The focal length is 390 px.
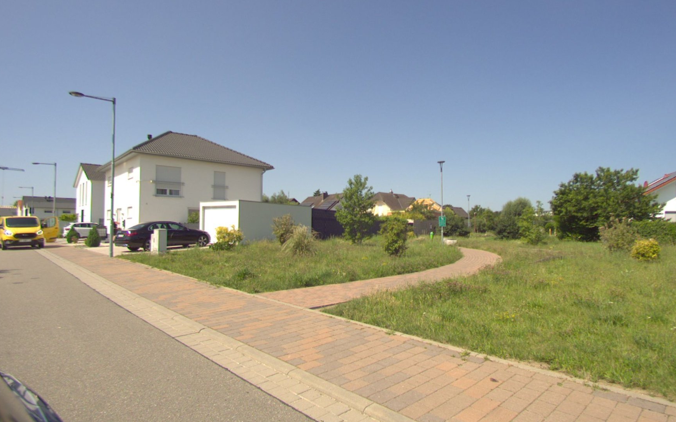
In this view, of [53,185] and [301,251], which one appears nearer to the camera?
[301,251]

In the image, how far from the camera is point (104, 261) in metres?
14.6

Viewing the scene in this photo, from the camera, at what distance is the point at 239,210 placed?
22.0m

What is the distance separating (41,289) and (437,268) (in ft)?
34.7

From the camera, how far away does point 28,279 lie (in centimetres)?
1016

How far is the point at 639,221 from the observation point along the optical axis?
31361 millimetres

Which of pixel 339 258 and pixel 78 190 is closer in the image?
pixel 339 258

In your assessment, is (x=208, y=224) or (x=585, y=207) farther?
(x=585, y=207)

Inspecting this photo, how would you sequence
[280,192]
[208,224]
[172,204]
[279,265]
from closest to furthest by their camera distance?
[279,265]
[208,224]
[172,204]
[280,192]

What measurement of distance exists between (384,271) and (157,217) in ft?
65.8

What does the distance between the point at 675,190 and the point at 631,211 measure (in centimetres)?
1287

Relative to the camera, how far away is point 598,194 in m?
32.1

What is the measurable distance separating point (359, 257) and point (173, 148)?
1880 centimetres

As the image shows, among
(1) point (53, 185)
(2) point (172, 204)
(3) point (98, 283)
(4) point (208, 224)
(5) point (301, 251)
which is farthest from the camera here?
(1) point (53, 185)

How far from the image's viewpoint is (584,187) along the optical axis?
32395 millimetres

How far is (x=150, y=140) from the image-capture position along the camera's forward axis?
2765 centimetres

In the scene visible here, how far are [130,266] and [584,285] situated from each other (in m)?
12.7

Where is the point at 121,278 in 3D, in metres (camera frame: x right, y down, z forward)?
(-5.46, 1.66, 9.88)

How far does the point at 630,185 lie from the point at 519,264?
27452mm

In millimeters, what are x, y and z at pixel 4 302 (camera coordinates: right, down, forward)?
(-6104, 1623, 7204)

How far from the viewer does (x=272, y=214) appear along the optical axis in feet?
79.8

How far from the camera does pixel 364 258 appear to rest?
1500 centimetres

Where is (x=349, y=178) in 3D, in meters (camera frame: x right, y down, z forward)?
(0.73, -1.95, 24.25)
